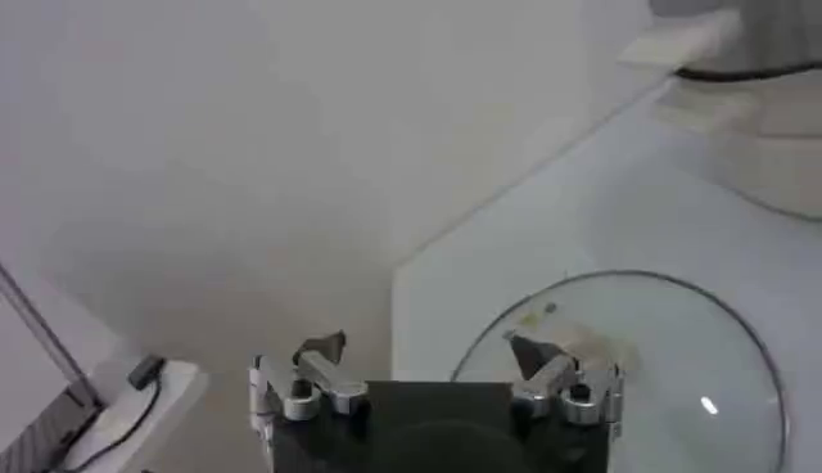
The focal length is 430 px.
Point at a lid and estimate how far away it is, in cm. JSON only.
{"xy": [703, 419], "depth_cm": 28.7}
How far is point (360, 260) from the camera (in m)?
0.792
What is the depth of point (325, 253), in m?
0.785
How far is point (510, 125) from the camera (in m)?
0.677
